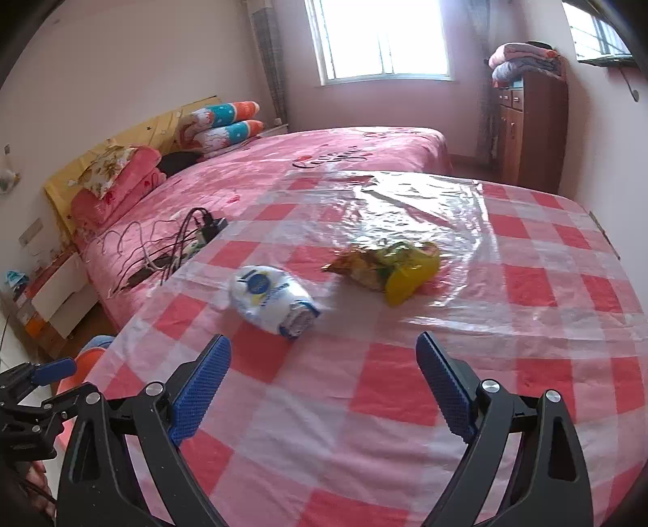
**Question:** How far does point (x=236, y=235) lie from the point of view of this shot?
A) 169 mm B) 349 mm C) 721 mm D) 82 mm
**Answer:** B

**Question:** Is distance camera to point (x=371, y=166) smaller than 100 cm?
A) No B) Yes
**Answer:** B

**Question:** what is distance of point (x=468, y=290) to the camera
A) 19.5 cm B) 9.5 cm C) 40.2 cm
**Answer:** A

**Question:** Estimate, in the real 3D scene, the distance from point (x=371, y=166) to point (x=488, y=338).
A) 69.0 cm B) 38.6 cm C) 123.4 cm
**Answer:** A

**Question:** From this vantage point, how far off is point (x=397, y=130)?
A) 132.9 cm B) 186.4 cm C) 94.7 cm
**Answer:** A

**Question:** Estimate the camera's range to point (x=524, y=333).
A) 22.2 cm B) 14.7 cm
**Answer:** B

